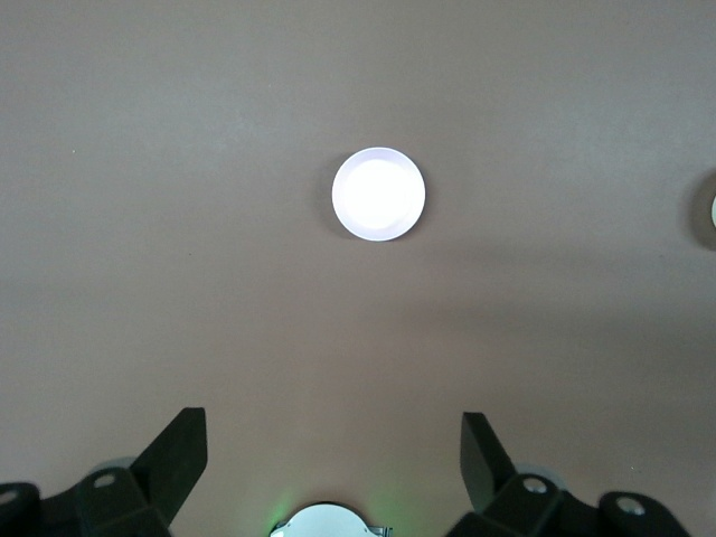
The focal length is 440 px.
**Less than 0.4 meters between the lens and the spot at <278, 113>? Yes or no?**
no

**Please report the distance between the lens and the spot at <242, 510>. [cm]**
70.7 centimeters

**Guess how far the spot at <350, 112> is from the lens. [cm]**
58.2 centimeters

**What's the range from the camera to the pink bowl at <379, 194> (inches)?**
23.5 inches

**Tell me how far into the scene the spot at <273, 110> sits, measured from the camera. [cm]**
58.3 centimeters

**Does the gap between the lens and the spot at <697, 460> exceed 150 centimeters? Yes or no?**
no

